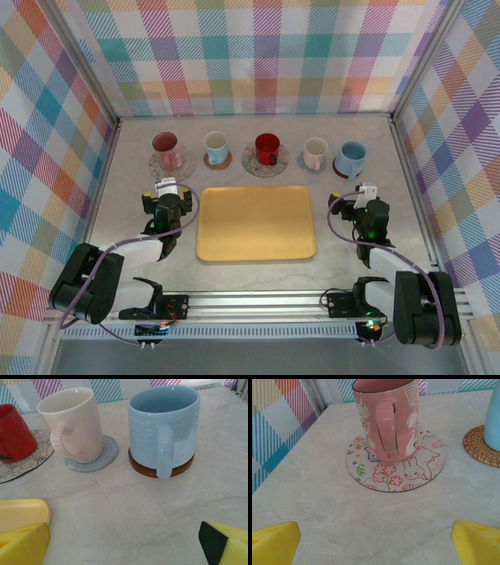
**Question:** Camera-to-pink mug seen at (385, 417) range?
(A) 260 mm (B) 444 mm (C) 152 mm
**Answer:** C

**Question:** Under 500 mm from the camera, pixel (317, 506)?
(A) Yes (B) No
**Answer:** A

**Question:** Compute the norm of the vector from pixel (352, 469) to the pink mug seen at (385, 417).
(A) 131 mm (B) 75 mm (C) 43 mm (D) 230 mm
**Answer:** A

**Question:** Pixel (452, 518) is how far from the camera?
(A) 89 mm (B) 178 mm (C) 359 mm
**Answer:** B

